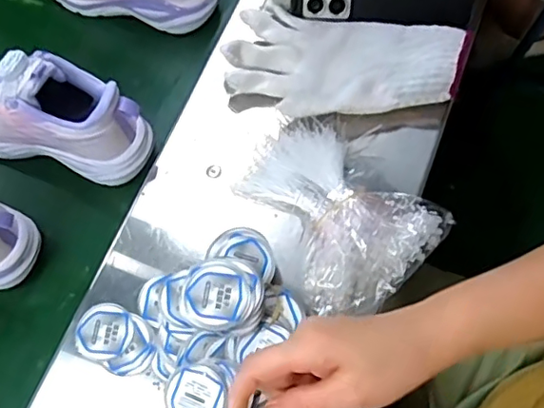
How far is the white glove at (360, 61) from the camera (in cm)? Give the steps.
Opposite edges: (221, 54), (459, 84)
True size ≈ 21.8 cm
Size in pixels = √((459 − 221)² + (84 − 54)²) = 240 px
Focal length ≈ 560 px
Distance from the camera = focal length × true size ÷ size in pixels = 560 × 21.8 ÷ 240 = 50.9 cm
